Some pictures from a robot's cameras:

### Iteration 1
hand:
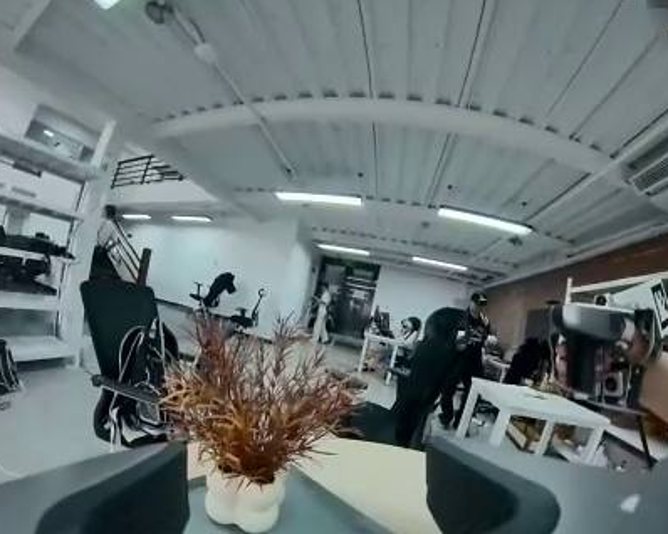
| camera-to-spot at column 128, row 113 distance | 2.28m |

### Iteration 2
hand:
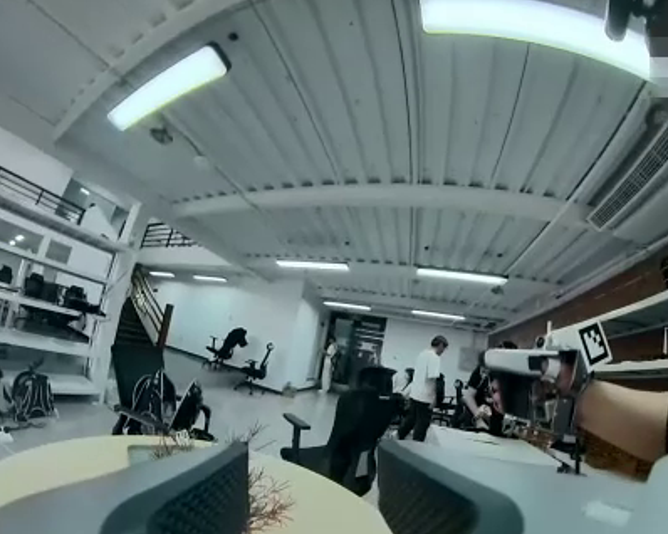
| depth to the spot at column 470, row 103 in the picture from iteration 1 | 1.89m |
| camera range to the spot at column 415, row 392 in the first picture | 1.00m |
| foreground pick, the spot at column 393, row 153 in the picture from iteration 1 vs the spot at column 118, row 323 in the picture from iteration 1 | The spot at column 118, row 323 in the picture from iteration 1 |
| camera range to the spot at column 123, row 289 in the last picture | 2.63m |
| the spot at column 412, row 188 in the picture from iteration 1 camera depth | 3.58m |
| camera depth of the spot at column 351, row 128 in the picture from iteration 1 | 2.61m |
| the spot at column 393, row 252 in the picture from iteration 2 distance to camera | 4.01m |
